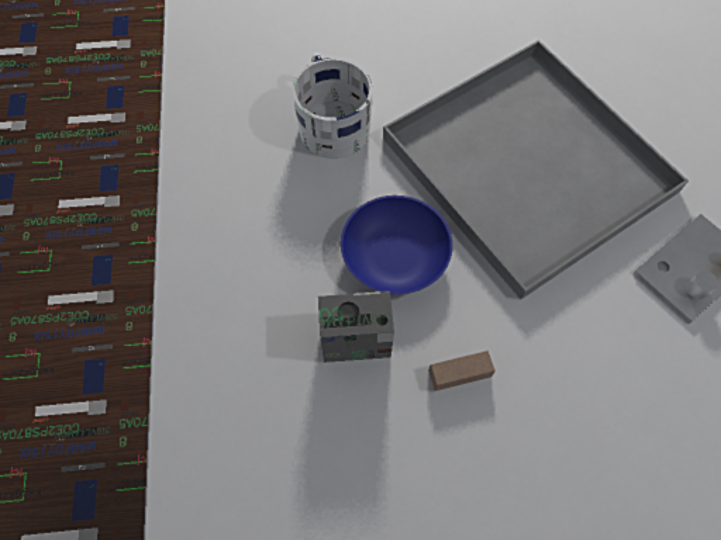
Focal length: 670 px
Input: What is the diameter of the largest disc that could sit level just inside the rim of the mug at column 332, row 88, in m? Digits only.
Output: 0.086
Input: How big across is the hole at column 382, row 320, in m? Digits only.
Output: 0.011
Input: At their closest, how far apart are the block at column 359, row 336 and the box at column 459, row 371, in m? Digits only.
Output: 0.042
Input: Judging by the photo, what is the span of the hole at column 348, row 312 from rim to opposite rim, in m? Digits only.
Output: 0.022
